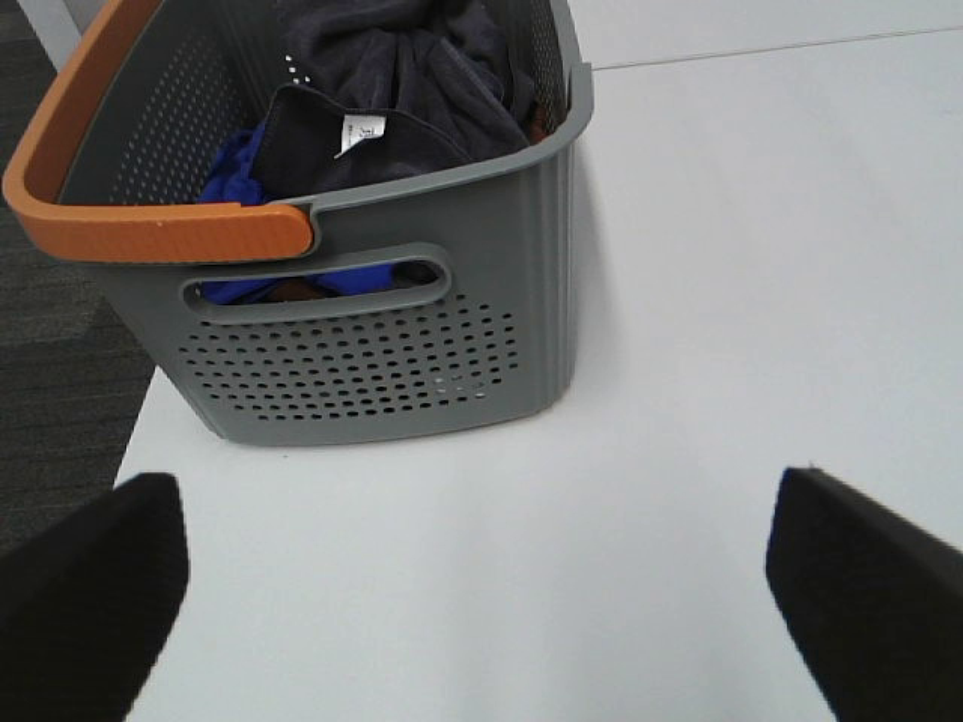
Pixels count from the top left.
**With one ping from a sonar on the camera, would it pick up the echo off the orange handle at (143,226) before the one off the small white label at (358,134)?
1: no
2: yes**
2

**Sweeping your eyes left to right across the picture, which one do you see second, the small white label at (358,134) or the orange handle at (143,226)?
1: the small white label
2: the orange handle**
1

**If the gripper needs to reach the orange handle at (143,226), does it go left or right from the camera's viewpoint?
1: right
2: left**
2

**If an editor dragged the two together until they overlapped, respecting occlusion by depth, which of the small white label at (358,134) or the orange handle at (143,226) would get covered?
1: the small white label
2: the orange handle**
1

